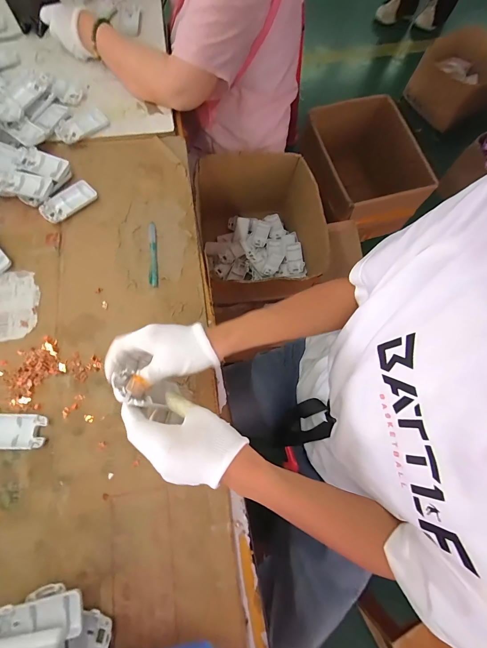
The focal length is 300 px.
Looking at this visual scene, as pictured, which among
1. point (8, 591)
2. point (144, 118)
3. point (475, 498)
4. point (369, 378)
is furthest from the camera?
point (144, 118)

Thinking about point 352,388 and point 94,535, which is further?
point 94,535

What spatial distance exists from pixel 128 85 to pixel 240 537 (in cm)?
81.8

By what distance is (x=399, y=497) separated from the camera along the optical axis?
11.79 inches

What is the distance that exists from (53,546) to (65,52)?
34.27 inches

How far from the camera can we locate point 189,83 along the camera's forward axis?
55.4 cm

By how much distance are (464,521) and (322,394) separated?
25.6 centimetres

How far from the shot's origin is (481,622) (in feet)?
0.800

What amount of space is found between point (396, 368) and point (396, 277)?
97 millimetres

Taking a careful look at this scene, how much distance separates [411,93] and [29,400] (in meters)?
1.750

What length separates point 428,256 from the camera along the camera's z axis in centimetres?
28.4

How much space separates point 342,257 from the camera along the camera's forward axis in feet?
3.227

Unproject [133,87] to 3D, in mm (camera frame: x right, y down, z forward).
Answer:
(-218, -469, 602)

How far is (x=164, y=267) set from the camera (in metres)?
0.517

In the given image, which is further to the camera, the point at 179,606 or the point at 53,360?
the point at 53,360

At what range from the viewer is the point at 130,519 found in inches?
15.90

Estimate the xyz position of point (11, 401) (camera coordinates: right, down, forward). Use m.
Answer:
(-0.331, 0.111, 0.434)

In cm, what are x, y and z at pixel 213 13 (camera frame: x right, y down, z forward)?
(-5.3, -54.1, 52.9)

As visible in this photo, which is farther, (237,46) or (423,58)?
(423,58)

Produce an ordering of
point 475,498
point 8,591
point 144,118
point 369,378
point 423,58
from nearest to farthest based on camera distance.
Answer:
point 475,498, point 369,378, point 8,591, point 144,118, point 423,58

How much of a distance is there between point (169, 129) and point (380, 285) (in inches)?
20.07

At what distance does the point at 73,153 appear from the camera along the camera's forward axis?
562 millimetres

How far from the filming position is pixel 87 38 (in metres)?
0.577
